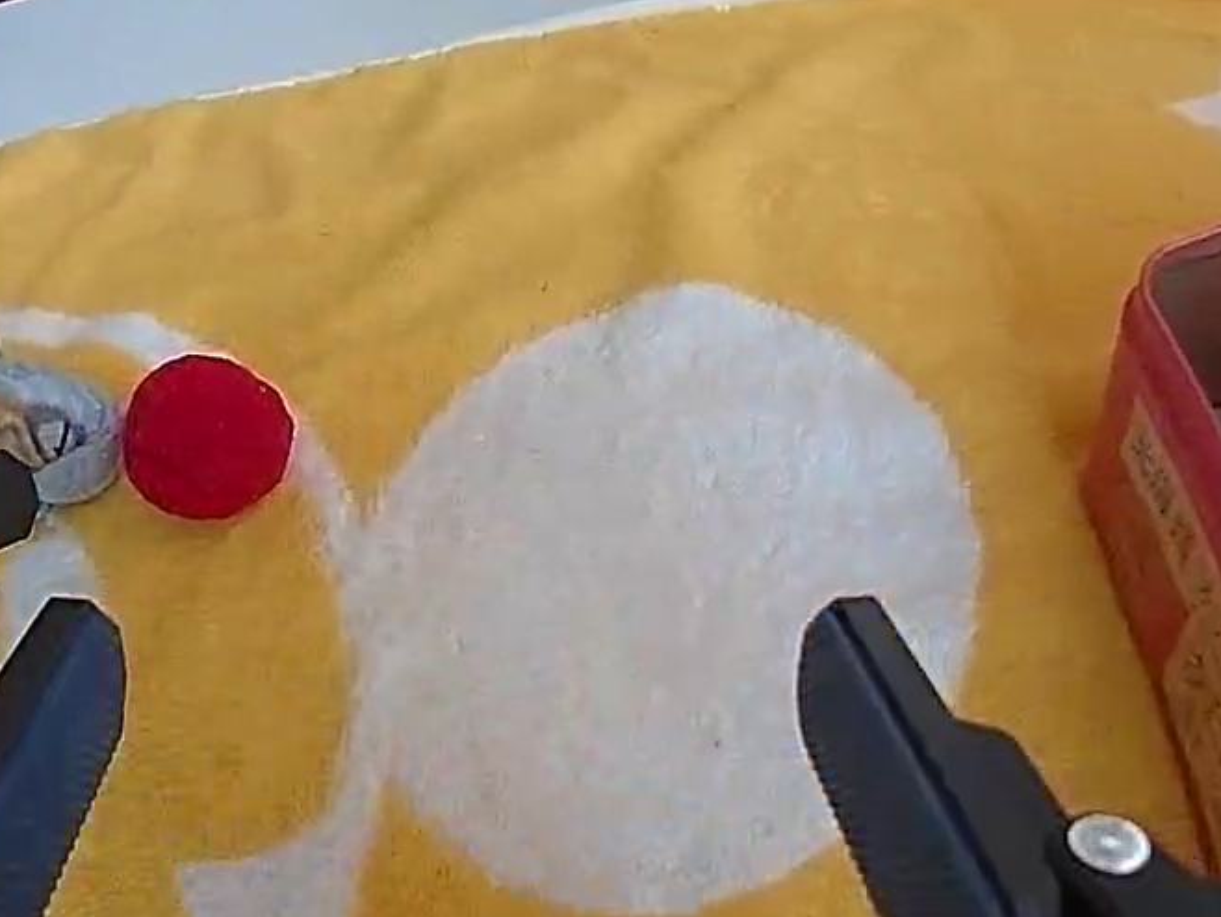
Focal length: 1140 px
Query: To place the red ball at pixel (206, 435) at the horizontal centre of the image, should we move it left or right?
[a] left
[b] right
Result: b
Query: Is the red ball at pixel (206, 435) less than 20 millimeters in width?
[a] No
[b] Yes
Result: a
